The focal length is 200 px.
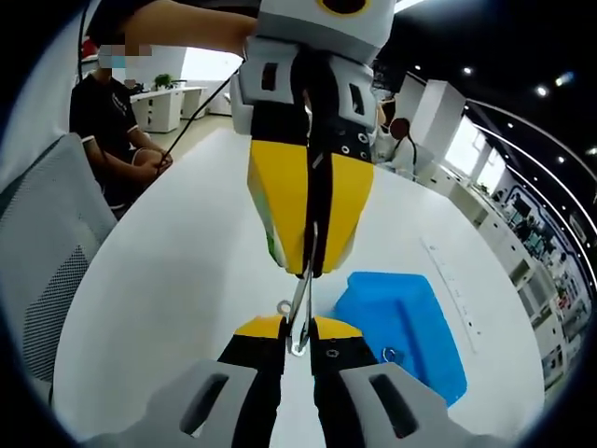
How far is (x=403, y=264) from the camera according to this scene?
305 mm

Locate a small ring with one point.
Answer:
(297, 350)

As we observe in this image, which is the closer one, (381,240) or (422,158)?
(381,240)

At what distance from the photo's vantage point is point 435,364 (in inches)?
5.77

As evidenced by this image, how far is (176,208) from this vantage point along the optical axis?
254mm

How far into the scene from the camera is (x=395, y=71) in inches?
46.12

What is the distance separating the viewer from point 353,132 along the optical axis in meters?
0.08

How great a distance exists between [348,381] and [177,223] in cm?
26.7

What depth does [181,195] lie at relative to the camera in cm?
27.9

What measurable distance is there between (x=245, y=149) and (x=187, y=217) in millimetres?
313

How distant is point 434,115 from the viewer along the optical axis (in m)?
2.72

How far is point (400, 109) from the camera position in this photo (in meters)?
3.39

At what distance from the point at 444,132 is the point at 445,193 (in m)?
1.77

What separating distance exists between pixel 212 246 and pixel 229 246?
2.3 cm

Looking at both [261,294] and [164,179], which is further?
[164,179]

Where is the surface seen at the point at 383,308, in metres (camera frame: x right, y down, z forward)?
(0.107, 0.103, 0.221)

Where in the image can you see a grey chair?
(47, 252)

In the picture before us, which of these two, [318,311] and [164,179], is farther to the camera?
[164,179]

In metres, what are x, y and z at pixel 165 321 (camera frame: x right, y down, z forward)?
(-0.126, 0.088, 0.139)
